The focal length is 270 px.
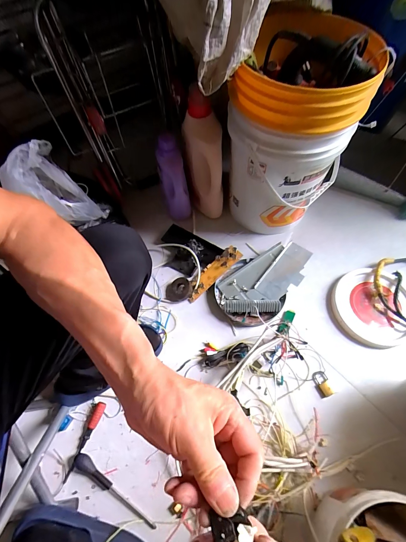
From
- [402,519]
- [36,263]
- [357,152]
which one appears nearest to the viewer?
[36,263]

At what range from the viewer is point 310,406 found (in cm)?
65.4

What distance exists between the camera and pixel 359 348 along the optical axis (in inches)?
28.33

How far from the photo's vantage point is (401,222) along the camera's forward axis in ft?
2.904

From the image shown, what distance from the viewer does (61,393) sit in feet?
2.075

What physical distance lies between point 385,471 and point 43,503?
71.6cm

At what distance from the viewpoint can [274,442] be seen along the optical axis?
61.9cm

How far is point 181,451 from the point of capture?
0.209 meters

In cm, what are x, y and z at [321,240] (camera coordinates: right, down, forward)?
(39.4, -10.1, 89.5)

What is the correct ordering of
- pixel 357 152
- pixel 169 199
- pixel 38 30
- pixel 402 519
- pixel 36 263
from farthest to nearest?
pixel 357 152 → pixel 169 199 → pixel 38 30 → pixel 402 519 → pixel 36 263

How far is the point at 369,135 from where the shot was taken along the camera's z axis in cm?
99.3

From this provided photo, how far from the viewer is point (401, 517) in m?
0.509

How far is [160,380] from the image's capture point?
0.772ft

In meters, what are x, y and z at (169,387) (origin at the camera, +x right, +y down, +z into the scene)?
(-0.029, 0.100, 0.230)

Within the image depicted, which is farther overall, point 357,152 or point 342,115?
point 357,152

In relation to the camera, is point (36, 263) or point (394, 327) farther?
point (394, 327)

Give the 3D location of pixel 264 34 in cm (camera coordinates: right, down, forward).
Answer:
(12.6, -48.8, 55.6)

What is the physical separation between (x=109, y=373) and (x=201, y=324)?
50.5cm

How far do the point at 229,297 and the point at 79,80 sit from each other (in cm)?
68.2

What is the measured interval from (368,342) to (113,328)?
714 millimetres

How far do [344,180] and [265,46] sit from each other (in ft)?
1.652

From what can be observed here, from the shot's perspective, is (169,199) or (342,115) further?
(169,199)

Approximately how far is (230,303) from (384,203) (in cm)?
65.2
